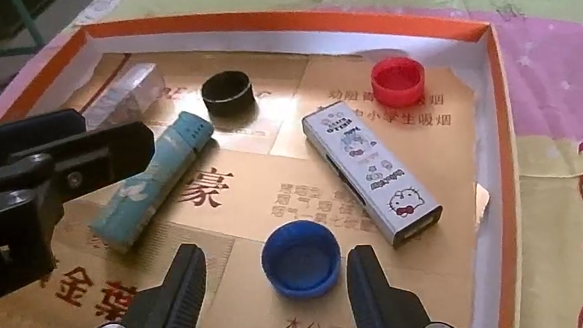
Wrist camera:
Does the red cap at x=395, y=76 stretch wider than 5 cm? (Y/N) -> N
Distance between the red cap at x=395, y=76 and the black cap at x=229, y=91 please
Answer in centimetres. Tell me briefly. -> I get 9.6 cm.
